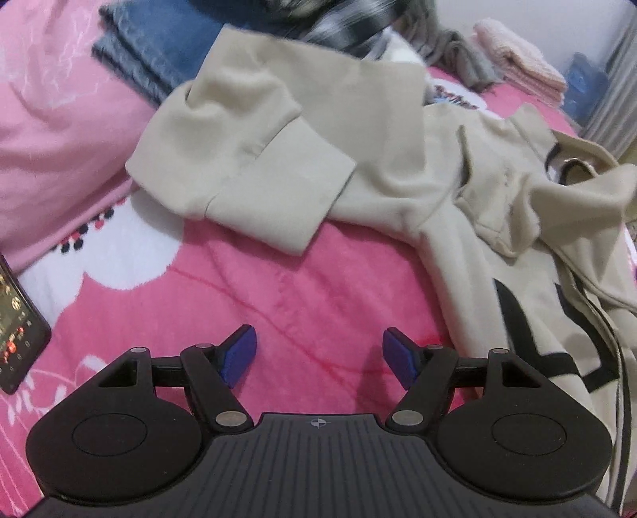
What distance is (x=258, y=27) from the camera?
235mm

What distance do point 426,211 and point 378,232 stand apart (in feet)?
0.130

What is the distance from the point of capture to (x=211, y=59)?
0.181 m

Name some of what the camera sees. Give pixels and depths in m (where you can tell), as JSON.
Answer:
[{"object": "cream sweatshirt", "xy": [358, 132], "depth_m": 0.235}, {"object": "phone", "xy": [16, 319]}, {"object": "pink bed cover", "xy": [279, 303], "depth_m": 0.181}]

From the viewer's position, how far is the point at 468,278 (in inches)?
7.24

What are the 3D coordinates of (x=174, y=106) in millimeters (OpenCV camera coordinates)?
(-106, -115, 179)

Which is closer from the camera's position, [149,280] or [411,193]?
[149,280]

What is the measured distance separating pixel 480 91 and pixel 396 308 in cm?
48.2

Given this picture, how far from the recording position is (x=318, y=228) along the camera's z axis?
0.677 feet

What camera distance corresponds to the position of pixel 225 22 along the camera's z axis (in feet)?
0.720

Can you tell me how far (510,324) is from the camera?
6.19 inches

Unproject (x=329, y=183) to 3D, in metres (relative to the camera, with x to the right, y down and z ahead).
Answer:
(0.008, -0.056, 0.206)

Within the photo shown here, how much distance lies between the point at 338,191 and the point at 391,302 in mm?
85

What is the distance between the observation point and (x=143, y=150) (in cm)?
17.2

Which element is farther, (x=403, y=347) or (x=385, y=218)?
(x=385, y=218)

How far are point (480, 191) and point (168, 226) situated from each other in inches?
10.32

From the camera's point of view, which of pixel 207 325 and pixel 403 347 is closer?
pixel 403 347

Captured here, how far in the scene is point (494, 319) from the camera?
163 millimetres
